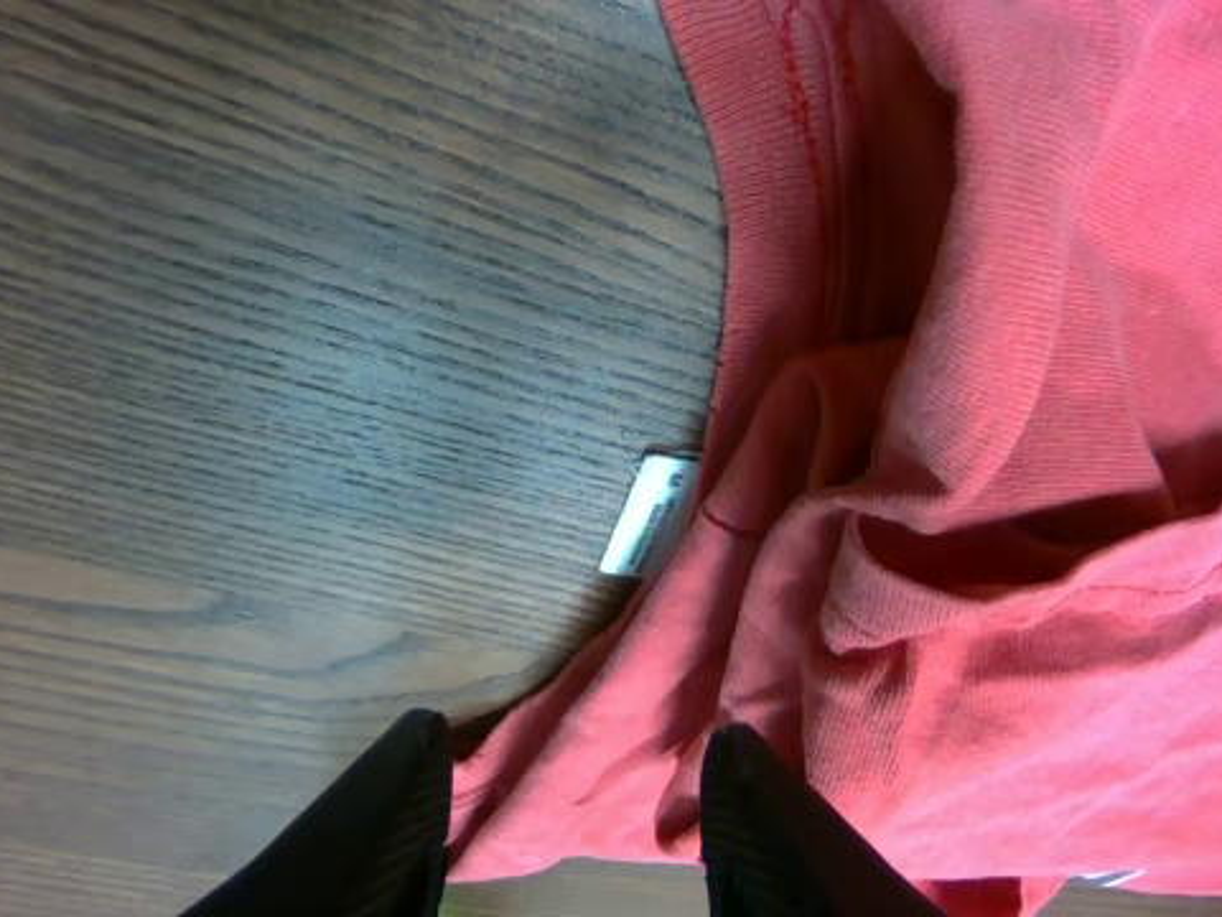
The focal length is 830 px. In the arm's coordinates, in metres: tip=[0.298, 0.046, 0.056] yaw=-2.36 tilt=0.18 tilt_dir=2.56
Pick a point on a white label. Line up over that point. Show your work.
White label: at (658, 508)
Where the gripper would land: (565, 429)
Error right in the image ≈ 0.018 m
Error up in the image ≈ -0.018 m
Image right, in the arm's axes = (cos(yaw), sin(yaw)) = (cos(-2.36), sin(-2.36)) = (-0.710, -0.704)
Image up, in the arm's axes = (-sin(yaw), cos(yaw)) = (0.704, -0.710)
Move = error right × image right + error up × image up = 0.018 × (-0.710, -0.704) + (-0.018) × (0.704, -0.710) = (-0.025, 0.000) m
New position = tip + move = (0.298, 0.046) + (-0.025, 0.000) = (0.273, 0.046) m
Distance to move = √((-0.025)² + 0.000²) = 0.025 m
Already lined up (within 0.02 m)? 0.025 ≥ 0.02, so no
